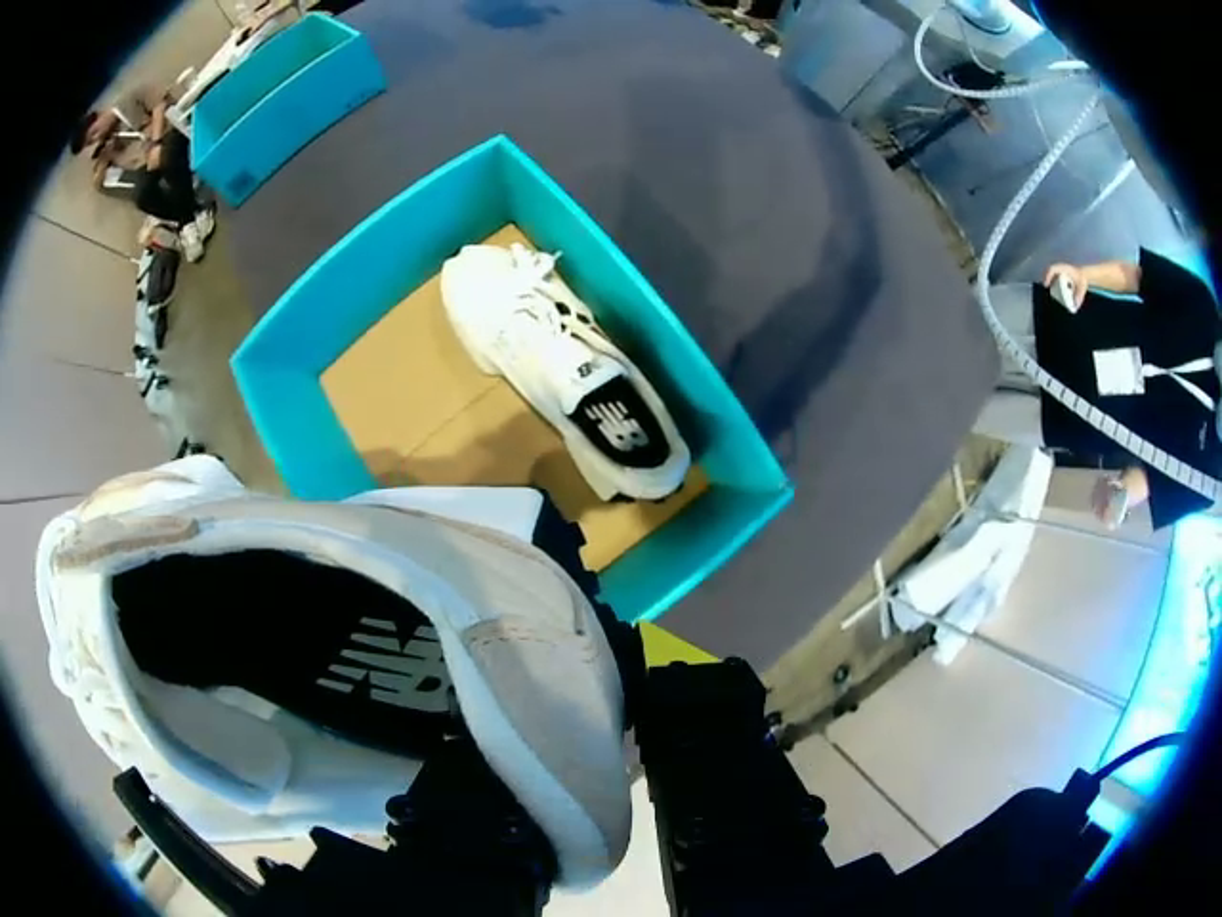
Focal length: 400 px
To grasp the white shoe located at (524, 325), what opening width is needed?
0.076 m
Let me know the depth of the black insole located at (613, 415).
0.351 m
